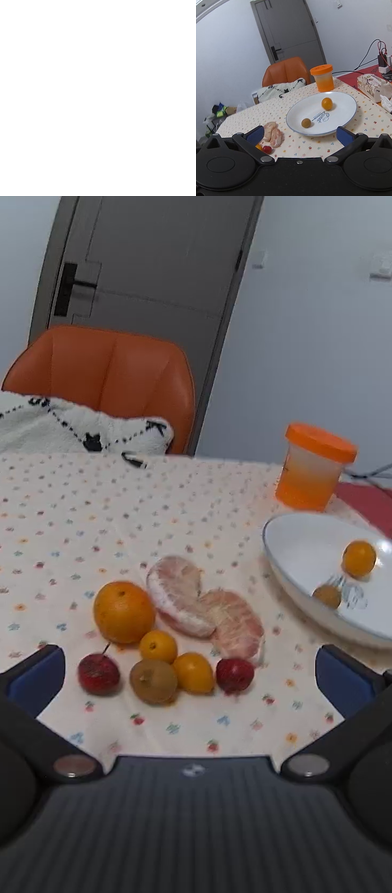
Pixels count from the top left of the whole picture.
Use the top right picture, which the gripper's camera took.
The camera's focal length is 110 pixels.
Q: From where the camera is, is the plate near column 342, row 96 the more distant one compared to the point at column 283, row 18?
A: No
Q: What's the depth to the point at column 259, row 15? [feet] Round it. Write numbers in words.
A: Five feet
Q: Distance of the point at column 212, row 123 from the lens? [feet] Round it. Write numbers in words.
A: Six feet
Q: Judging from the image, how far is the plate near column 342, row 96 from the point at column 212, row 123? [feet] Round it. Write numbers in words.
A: Eight feet
